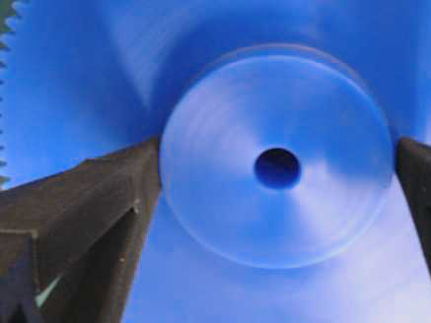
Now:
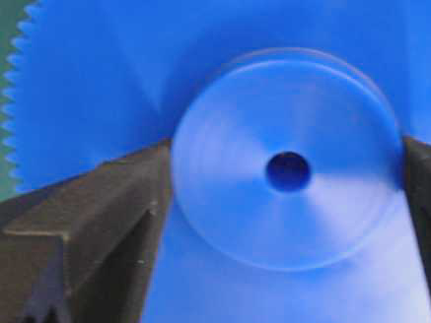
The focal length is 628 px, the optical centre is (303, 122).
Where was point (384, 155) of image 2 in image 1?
moved
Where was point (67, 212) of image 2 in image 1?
on the gripper
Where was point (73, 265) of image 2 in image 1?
on the gripper
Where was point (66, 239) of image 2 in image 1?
on the gripper
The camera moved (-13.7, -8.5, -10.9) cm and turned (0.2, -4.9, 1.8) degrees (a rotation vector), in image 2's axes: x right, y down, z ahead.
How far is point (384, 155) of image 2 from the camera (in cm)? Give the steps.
Same point in image 1: it moved, so can't triangulate
Depth ≈ 15.9 cm
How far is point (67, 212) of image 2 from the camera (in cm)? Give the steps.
Same point in image 1: it moves with the camera, so can't triangulate
Depth ≈ 10.8 cm
